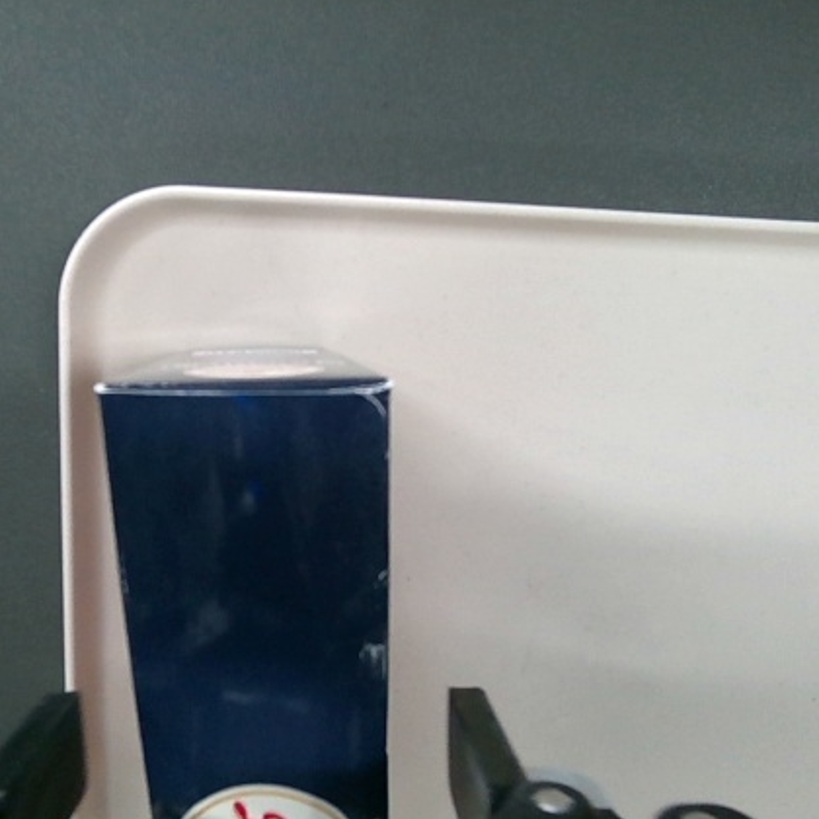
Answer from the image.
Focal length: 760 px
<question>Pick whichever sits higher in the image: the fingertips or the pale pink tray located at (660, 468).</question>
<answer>the pale pink tray located at (660, 468)</answer>
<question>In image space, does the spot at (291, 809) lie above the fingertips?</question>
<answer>no</answer>
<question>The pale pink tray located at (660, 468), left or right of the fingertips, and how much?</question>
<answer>12.3 cm to the right</answer>
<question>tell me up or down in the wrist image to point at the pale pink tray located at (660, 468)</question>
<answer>up</answer>
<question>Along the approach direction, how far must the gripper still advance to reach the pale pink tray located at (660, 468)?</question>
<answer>8.3 cm</answer>
